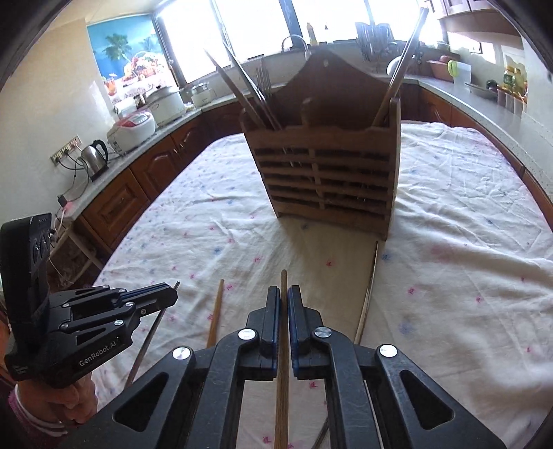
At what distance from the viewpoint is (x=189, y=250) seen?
26.8 cm

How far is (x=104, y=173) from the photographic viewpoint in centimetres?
86.9

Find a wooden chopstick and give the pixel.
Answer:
[283,283]

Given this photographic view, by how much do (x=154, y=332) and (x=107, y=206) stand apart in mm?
934

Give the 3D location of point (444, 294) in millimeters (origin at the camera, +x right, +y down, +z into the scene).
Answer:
(145, 51, 143)

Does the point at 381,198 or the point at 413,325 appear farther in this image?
the point at 381,198

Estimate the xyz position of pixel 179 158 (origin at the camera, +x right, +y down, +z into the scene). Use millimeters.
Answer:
(-637, -499, 1171)

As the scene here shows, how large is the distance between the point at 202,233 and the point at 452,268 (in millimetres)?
308

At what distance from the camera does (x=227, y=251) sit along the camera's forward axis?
248mm

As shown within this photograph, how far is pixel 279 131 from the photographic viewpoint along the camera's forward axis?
0.579ft

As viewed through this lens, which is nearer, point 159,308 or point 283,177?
point 159,308

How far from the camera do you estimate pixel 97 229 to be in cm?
72.4

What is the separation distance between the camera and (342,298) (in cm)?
17.4

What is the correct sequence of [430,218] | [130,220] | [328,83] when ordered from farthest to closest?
[130,220], [430,218], [328,83]

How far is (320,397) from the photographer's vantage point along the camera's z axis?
0.397 ft

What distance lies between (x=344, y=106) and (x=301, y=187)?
3.81 inches

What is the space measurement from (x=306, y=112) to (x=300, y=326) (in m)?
0.154

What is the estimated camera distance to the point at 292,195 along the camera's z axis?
0.228 meters
